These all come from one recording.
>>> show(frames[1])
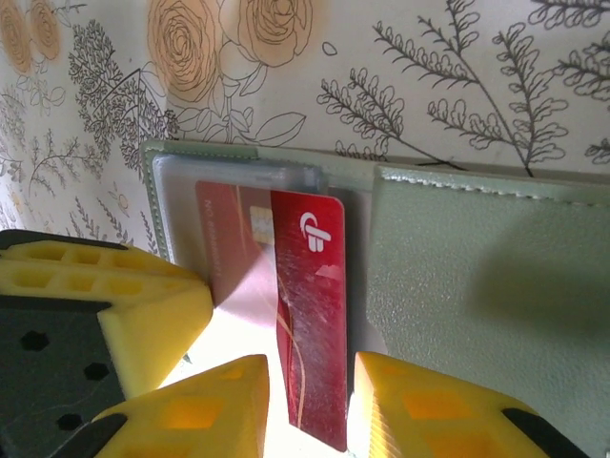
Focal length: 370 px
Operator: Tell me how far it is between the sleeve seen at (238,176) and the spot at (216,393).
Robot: 6 cm
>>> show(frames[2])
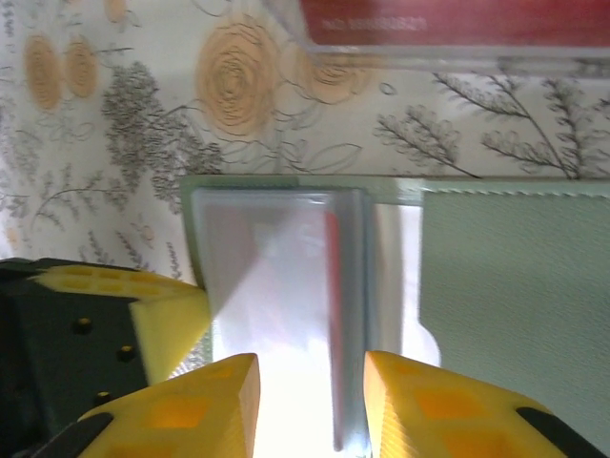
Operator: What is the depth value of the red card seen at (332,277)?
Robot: 12 cm
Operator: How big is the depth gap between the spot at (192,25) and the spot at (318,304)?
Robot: 2 cm
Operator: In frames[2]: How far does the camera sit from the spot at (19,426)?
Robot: 12 cm
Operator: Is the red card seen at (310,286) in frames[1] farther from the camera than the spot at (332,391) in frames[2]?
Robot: no
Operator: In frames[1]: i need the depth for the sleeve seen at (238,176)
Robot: 11 cm
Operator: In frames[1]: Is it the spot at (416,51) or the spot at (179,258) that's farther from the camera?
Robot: the spot at (179,258)
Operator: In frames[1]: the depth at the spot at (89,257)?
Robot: 13 cm
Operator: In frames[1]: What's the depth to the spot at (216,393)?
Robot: 7 cm
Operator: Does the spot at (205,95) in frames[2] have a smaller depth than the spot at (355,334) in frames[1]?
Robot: no
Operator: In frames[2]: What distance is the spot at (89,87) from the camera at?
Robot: 19 cm
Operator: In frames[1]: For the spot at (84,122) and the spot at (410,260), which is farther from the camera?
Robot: the spot at (84,122)
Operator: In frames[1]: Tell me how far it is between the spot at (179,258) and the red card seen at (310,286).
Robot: 6 cm
